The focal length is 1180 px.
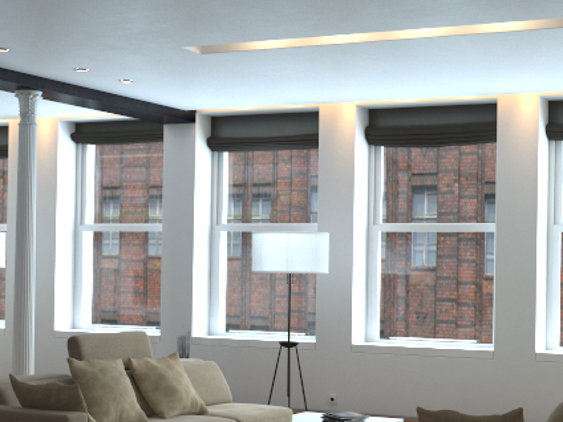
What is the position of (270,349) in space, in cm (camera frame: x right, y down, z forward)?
(-11, 139, 1178)

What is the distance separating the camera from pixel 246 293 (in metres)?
12.3

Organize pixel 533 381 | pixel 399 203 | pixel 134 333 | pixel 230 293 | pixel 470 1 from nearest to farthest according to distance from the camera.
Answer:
1. pixel 470 1
2. pixel 134 333
3. pixel 533 381
4. pixel 399 203
5. pixel 230 293

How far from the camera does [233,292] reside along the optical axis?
40.8 ft

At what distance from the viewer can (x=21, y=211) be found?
33.8 ft

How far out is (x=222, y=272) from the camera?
1249 centimetres

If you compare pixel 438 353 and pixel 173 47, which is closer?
pixel 173 47

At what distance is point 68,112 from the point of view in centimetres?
1255

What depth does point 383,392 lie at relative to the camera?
11.2m

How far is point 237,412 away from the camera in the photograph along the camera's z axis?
8.21m

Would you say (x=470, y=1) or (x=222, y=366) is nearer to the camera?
(x=470, y=1)

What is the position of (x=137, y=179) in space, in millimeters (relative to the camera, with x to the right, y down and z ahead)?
(-1576, -339, 13128)

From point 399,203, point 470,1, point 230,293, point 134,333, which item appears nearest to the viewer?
point 470,1

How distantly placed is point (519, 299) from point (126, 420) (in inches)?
175

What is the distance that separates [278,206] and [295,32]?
14.4ft

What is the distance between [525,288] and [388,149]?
2081mm

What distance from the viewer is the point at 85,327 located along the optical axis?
13.3m

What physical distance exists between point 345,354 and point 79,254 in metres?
3.65

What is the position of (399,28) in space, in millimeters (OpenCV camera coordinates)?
(779, -1206, 7795)

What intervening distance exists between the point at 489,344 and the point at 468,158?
180 centimetres

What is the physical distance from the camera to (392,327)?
11.5 m

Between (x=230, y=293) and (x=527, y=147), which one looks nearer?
(x=527, y=147)

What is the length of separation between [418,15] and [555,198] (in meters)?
3.99
